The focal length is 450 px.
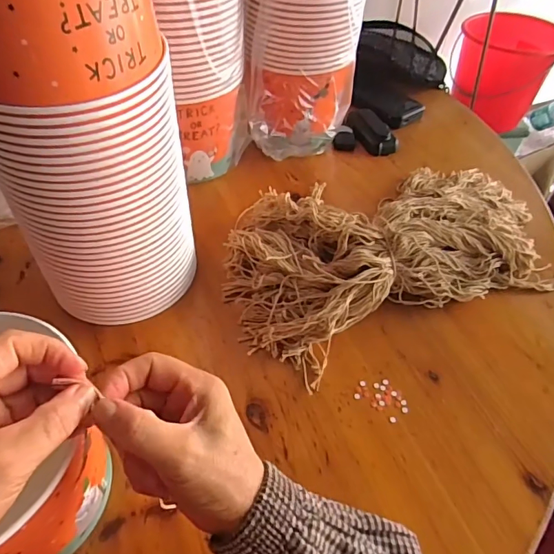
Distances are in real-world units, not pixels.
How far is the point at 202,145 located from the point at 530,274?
17.38 inches

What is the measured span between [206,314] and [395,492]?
254mm

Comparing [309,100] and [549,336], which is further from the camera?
[309,100]

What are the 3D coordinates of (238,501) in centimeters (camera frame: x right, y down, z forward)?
(-2.1, 12.2, 24.3)

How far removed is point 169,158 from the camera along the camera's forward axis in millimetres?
436

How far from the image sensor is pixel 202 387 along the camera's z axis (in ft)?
0.875

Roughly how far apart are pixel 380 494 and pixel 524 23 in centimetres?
148.2

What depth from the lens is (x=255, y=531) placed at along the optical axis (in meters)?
0.245

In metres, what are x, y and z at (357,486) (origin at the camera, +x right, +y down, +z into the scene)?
(0.069, 0.178, 0.384)

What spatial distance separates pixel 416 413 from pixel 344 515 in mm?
163

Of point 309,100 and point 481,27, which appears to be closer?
point 309,100

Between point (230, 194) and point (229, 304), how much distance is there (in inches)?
7.85

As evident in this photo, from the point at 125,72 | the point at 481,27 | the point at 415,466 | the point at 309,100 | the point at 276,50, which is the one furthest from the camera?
the point at 481,27

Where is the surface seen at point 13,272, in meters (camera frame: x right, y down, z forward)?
(-0.310, -0.005, 0.519)

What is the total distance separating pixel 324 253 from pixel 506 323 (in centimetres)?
21.7

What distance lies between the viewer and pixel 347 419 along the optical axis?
1.379 ft

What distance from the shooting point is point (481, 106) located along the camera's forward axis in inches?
58.80

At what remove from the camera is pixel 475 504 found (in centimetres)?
37.7

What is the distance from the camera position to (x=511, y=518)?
1.219 ft

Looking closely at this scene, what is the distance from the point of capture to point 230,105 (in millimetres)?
578

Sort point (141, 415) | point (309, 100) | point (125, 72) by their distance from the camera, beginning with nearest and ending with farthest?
point (141, 415) → point (125, 72) → point (309, 100)

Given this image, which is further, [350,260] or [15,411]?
[350,260]

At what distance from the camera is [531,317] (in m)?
0.511
